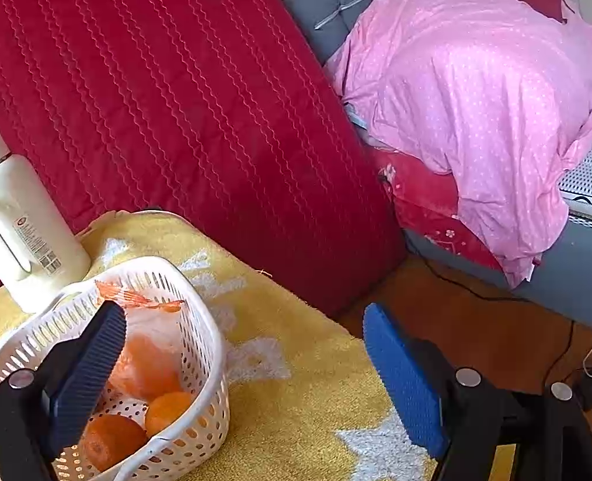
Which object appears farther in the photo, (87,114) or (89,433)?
(87,114)

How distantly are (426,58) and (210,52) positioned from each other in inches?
24.02

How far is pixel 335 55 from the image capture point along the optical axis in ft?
4.134

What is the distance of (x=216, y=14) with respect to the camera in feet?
2.932

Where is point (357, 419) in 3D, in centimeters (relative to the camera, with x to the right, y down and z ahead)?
(3.6, 9.7, 17.6)

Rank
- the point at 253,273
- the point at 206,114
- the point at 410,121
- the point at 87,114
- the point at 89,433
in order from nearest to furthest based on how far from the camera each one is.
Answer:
the point at 89,433 < the point at 253,273 < the point at 87,114 < the point at 206,114 < the point at 410,121

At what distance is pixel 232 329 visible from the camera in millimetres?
262

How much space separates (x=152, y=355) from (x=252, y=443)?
0.263 ft

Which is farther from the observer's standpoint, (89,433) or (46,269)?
(46,269)

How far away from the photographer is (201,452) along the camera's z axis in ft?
0.492

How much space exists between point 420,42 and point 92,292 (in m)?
1.036

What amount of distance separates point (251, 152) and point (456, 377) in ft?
3.143

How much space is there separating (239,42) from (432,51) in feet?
1.831

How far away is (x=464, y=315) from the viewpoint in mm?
995

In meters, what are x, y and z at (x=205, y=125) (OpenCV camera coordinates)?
(-0.241, -0.312, 0.919)

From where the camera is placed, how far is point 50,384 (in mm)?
68

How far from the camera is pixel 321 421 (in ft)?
0.597

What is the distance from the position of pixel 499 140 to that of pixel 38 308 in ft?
3.208

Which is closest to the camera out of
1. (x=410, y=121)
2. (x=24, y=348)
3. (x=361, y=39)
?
(x=24, y=348)

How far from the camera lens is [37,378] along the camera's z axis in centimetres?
6.7

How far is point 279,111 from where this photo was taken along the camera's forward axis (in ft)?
3.306

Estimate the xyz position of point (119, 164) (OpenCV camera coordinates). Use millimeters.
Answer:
(-451, -194, 832)
